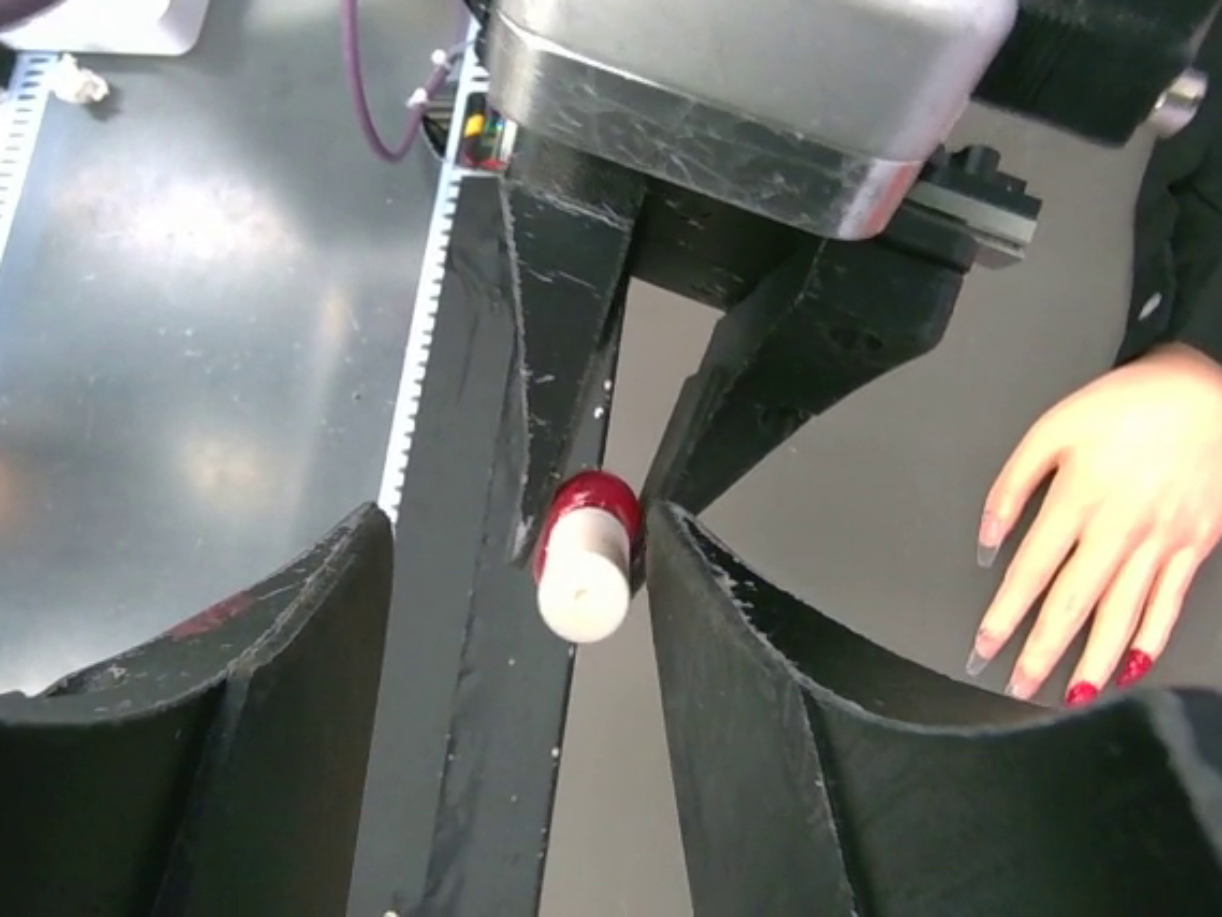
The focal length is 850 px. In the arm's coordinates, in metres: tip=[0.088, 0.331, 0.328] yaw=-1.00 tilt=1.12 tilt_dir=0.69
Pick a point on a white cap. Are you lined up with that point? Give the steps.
White cap: pixel (580, 593)
Where the gripper would land if lowered straight down: (661, 580)
Offset right in the picture ~ 0.013 m (as if seen from straight overhead; perspective puts the point's pixel left of the landing spot)
Offset up in the picture ~ -0.013 m
Picture right, in the arm's axes = (cos(yaw), sin(yaw)) = (cos(-1.00), sin(-1.00)) = (0.540, -0.841)
Picture up, in the arm's axes = (-sin(yaw), cos(yaw)) = (0.841, 0.540)
Move = offset right * picture right + offset up * picture up = 0.013 * (0.540, -0.841) + (-0.013) * (0.841, 0.540) = (-0.004, -0.018) m
Target = tip + move = (0.088, 0.331) + (-0.004, -0.018) = (0.084, 0.313) m
Distance to move = sqrt((-0.004)**2 + (-0.018)**2) = 0.018 m
Lined up (within 0.02 m)? 0.018 < 0.02, so yes
